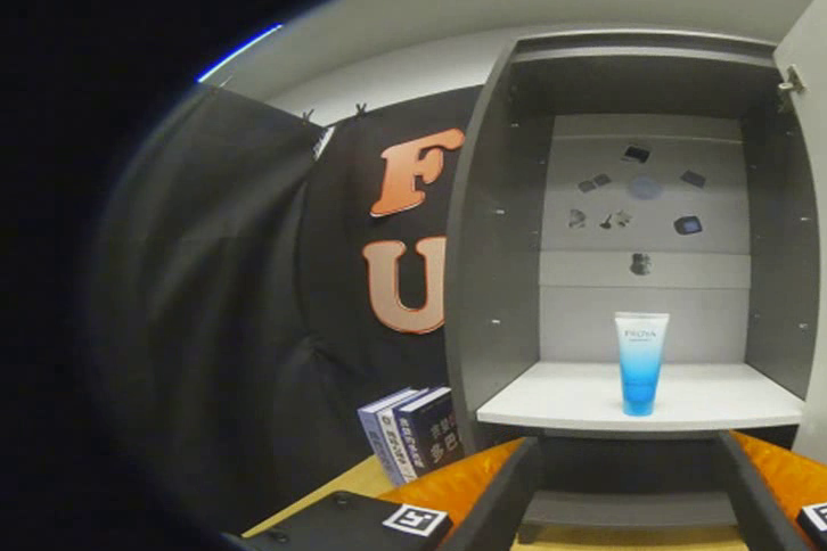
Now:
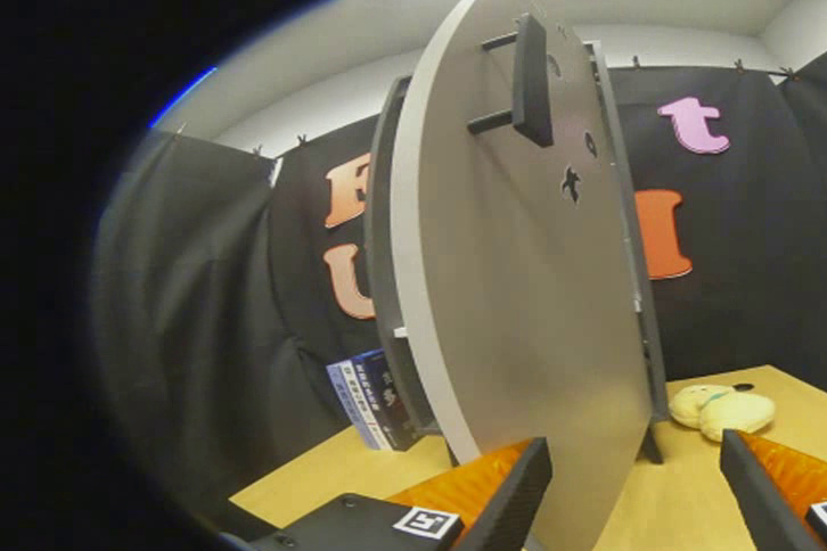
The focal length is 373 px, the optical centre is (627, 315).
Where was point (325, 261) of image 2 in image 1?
[363, 256]
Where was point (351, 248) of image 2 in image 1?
[397, 246]
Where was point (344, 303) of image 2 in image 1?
[379, 309]
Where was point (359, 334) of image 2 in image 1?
[392, 345]
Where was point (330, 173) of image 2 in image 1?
[387, 152]
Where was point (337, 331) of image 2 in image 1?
[365, 338]
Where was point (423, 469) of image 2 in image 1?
hidden
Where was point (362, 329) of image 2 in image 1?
[397, 341]
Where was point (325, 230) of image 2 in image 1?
[369, 219]
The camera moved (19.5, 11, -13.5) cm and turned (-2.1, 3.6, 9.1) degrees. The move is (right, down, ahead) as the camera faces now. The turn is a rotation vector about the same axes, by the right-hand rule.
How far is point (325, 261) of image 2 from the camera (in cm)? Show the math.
In image 1: (363, 256)
Lens distortion: too large to triangulate
Depth by eye ≈ 97.5 cm
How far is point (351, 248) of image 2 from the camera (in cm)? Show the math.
In image 1: (397, 246)
Lens distortion: too large to triangulate
Depth by eye ≈ 98.3 cm
